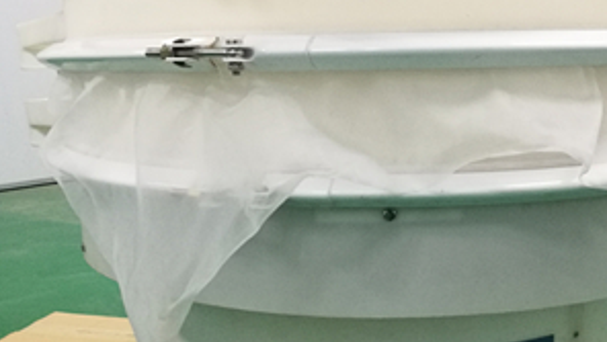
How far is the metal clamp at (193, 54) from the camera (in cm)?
86.4
